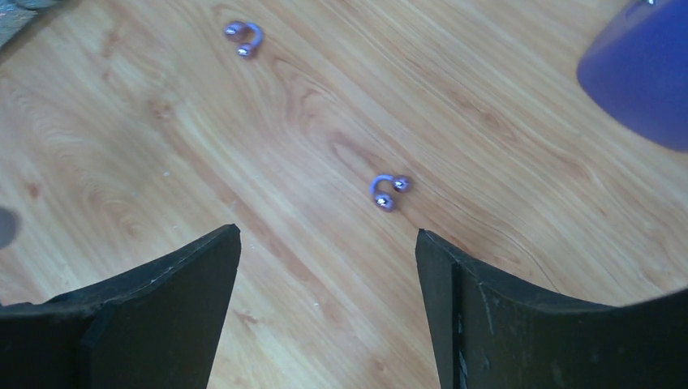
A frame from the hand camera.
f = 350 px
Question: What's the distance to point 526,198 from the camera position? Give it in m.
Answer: The camera is 0.230 meters from point 526,198.

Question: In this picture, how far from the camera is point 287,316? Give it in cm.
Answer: Roughly 27.4 centimeters from the viewpoint.

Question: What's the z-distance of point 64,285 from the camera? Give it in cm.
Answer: 33.6 centimeters, roughly.

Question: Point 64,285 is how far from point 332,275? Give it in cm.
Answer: Around 27.4 centimeters, point to point.

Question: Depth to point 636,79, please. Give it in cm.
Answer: 18.2 centimeters.

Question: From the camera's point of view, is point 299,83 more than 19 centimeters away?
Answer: Yes

